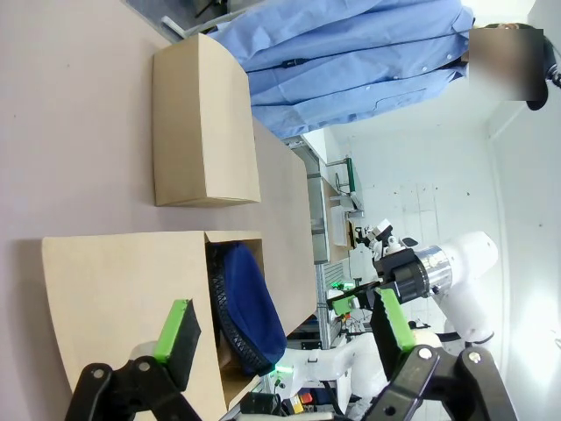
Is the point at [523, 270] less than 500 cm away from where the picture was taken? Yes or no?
Yes
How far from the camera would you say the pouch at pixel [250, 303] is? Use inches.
Looks like 18.7 in.
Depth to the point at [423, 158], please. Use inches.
About 125.8 in.
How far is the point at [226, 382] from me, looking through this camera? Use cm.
43.9 cm.
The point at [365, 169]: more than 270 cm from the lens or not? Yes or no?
Yes
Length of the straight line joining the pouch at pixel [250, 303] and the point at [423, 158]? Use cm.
My estimate is 324.8 cm.
